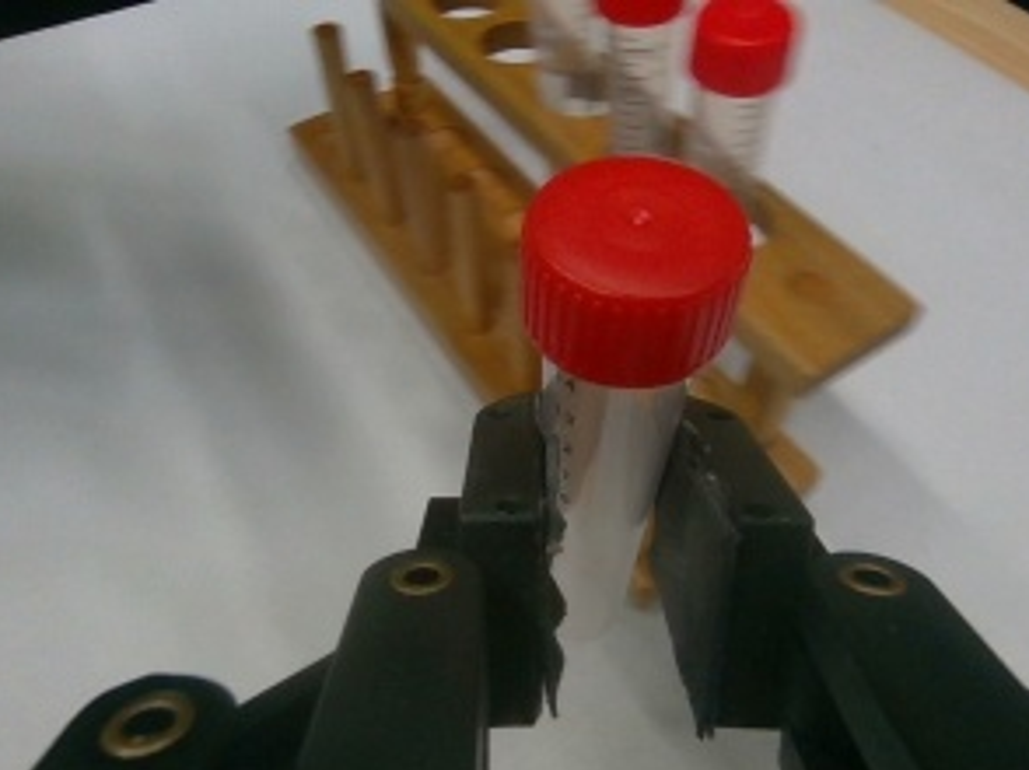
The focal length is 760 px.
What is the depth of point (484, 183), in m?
0.293
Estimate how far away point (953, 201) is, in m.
0.311
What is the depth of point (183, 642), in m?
0.210
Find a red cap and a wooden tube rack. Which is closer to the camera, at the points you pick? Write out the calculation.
Red cap: at (635, 222), depth ≈ 5.5 cm
Wooden tube rack: at (813, 323), depth ≈ 16.2 cm
Comparison: 5.5 < 16.2
Closer: red cap
